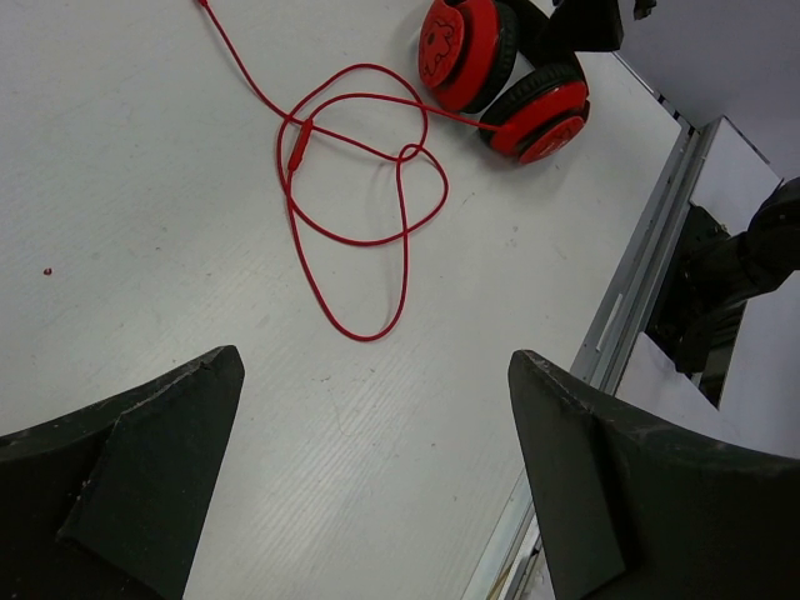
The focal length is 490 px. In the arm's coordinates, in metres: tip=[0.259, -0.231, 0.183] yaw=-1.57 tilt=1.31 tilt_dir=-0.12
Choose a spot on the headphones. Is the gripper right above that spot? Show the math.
Headphones: at (470, 38)
Spot straight below the gripper: (265, 431)
Offset right in the image ≈ 0.107 m
Offset up in the image ≈ 0.288 m
Image right, in the arm's axes = (cos(yaw), sin(yaw)) = (cos(-1.57), sin(-1.57)) = (0.001, -1.000)
Image up, in the arm's axes = (-sin(yaw), cos(yaw)) = (1.000, 0.001)
Move = offset right × image right + offset up × image up = 0.107 × (0.001, -1.000) + 0.288 × (1.000, 0.001) = (0.288, -0.107) m
Target = tip + move = (0.259, -0.231) + (0.288, -0.107) = (0.547, -0.338) m
Distance to move = √(0.288² + (-0.107)²) = 0.307 m
Lined up (within 0.02 m)? 0.307 ≥ 0.02, so no
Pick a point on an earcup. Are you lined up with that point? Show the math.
Earcup: at (498, 75)
Spot straight below the gripper: (265, 431)
Offset right in the image ≈ 0.133 m
Offset up in the image ≈ 0.267 m
Image right, in the arm's axes = (cos(yaw), sin(yaw)) = (cos(-1.57), sin(-1.57)) = (0.001, -1.000)
Image up, in the arm's axes = (-sin(yaw), cos(yaw)) = (1.000, 0.001)
Move = offset right × image right + offset up × image up = 0.133 × (0.001, -1.000) + 0.267 × (1.000, 0.001) = (0.267, -0.133) m
Target = tip + move = (0.259, -0.231) + (0.267, -0.133) = (0.526, -0.364) m
Distance to move = √(0.267² + (-0.133)²) = 0.298 m
Lined up (within 0.02 m)? 0.298 ≥ 0.02, so no
